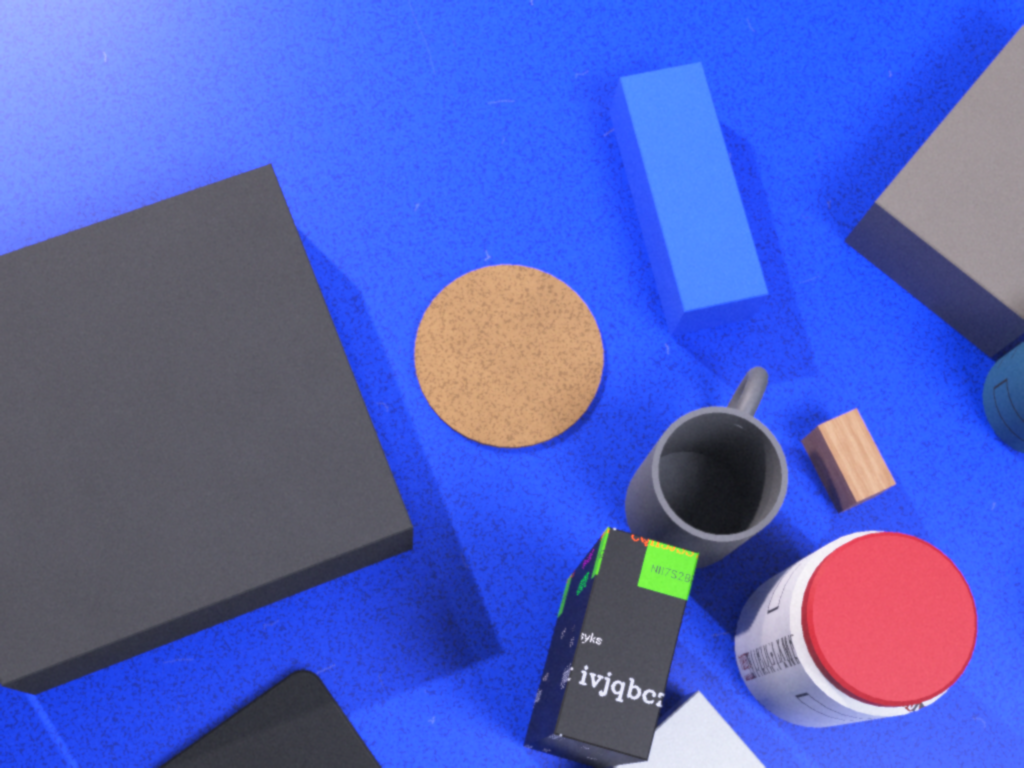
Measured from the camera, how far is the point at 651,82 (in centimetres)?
84.5

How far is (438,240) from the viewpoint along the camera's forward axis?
862 millimetres

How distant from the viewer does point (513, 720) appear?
799 mm

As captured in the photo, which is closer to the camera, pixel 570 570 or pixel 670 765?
pixel 670 765

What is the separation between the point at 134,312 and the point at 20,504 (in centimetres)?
10.7

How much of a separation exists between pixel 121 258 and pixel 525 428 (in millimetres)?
226

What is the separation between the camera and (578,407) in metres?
0.839

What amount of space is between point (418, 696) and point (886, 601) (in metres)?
0.250

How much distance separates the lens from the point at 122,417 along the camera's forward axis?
2.478 feet

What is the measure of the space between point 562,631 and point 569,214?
246 mm

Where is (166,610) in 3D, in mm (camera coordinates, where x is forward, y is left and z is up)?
(734, 162, -106)

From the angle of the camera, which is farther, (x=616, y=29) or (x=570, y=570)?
(x=616, y=29)

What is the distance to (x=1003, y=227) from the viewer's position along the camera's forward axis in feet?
2.690

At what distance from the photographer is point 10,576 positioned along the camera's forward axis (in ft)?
2.404

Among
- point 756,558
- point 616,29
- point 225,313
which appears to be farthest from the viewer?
point 616,29

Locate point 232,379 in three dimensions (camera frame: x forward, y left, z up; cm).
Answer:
(76.4, 13.6, 0.2)

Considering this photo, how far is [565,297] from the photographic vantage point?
85.4 centimetres
